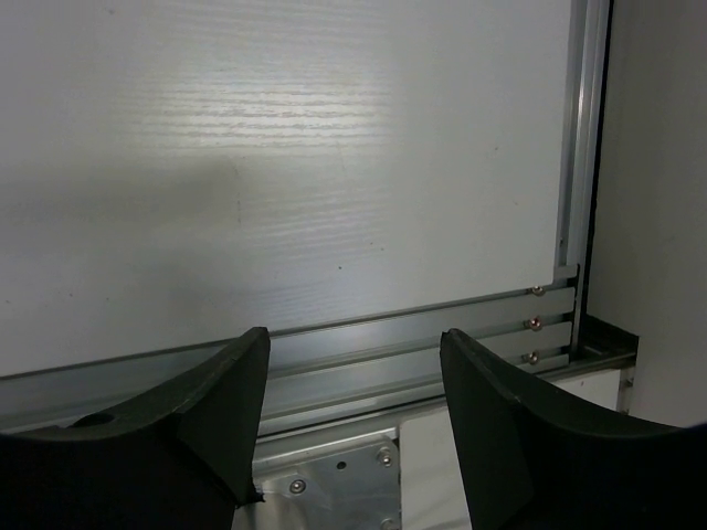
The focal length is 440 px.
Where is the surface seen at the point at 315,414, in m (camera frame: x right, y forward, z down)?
(-0.030, 0.286, 0.095)

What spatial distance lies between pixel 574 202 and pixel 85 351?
1.112 feet

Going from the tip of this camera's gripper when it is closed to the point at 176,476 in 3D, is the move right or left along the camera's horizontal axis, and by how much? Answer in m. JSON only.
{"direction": "left", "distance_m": 0.029}

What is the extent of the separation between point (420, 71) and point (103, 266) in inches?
7.92

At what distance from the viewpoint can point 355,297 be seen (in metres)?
0.27

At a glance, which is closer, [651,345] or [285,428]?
[285,428]

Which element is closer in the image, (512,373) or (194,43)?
(512,373)

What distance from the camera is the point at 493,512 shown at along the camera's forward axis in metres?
0.09

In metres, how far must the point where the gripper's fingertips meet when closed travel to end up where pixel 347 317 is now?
0.12

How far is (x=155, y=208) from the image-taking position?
22.1 centimetres

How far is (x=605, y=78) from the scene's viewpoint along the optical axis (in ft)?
1.10

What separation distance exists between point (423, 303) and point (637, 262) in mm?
191

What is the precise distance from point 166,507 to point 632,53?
1.315 feet

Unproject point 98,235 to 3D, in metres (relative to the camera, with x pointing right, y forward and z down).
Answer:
(-0.132, 0.216, -0.017)

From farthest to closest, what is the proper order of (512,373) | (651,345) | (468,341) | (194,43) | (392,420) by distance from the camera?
1. (651,345)
2. (392,420)
3. (194,43)
4. (468,341)
5. (512,373)

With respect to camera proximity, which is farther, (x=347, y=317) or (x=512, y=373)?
(x=347, y=317)

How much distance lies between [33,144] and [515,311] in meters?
0.31

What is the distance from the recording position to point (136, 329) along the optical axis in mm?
233

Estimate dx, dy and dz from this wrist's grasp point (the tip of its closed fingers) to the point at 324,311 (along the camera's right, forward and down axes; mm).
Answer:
(-20, 116, 4)

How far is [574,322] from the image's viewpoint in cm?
36.0

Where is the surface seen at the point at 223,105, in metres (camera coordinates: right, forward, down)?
(-0.070, 0.219, -0.084)

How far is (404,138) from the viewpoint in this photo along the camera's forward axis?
0.830 feet

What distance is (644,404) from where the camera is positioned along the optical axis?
0.35 metres

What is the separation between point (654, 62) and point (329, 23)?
244 millimetres

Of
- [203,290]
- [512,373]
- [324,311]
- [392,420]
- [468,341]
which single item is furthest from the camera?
[392,420]

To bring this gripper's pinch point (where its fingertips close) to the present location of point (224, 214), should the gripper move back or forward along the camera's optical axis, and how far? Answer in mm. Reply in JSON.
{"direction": "forward", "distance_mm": 84}

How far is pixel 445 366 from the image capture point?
14.0 centimetres
